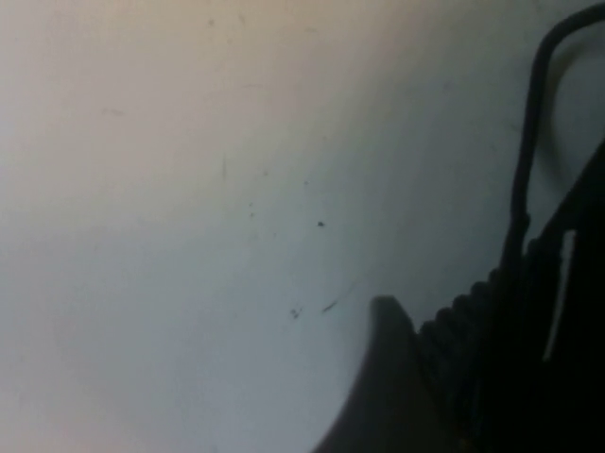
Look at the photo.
1. How far is the spot at x=33, y=162 from where the picture was taken (cm)? Format: JSON
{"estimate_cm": 19.0}
2. Q: distance between the spot at x=116, y=338 and the spot at x=143, y=68 (cm)? Format: JSON
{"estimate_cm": 9.1}
3. Give an estimate of the distance between the spot at x=33, y=162 and the spot at x=455, y=148. In cm, please. Format: JSON
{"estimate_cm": 13.5}
4. Give me the range from the camera to the spot at x=252, y=104. In cm, please. Format: JSON
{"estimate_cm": 17.1}
5. How far are the spot at x=252, y=104 and the spot at x=420, y=135 from each other (cm)? Format: JSON
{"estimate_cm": 5.0}
6. What's the depth to the spot at x=116, y=338 (cm)? Format: JSON
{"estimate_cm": 19.7}
7. Does the spot at x=158, y=346 appear closer to the camera than the spot at x=420, y=135 in this picture? Format: JSON
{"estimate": false}
8. What's the camera's distance to the spot at x=455, y=148 (cm)? Format: JSON
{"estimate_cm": 16.2}
